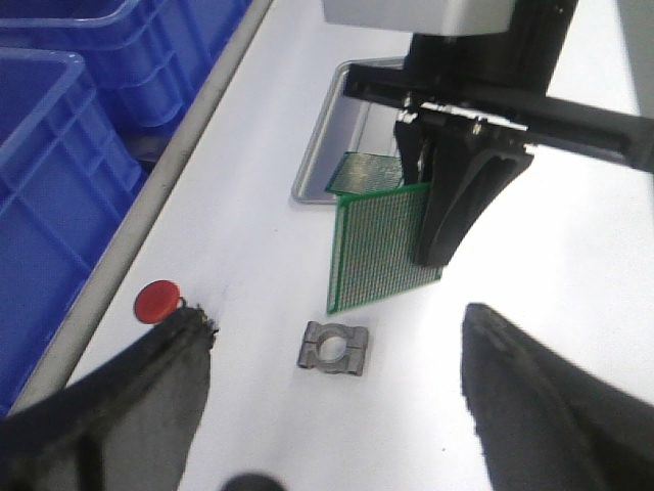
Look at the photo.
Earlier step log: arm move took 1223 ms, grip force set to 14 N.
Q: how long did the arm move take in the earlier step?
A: 1223 ms
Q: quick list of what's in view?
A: green boards, grey tray, grey metal part, red-topped part, blue bins, black grippers
Q: which one is more distant the board at (381,252) or the spot at (245,191)
A: the spot at (245,191)
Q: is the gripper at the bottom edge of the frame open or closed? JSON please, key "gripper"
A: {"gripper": "open"}
Q: Calculate the distance from the spot at (245,191) to the board at (381,252). Use millimeters.
A: about 349mm
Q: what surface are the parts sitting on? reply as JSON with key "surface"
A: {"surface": "white tabletop"}
